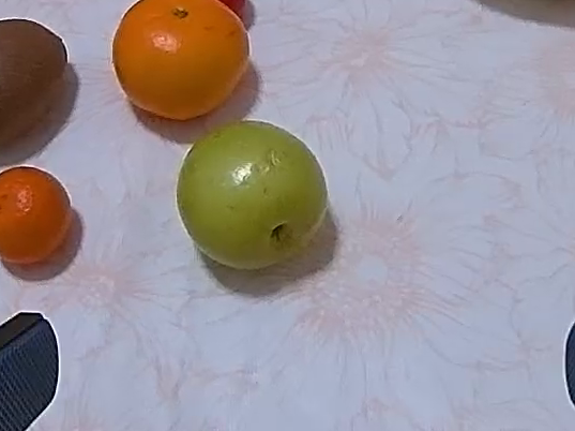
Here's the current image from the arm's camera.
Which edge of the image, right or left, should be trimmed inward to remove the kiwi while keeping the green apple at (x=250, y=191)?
left
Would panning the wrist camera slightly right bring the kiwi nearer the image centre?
no
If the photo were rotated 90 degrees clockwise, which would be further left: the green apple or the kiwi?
the green apple
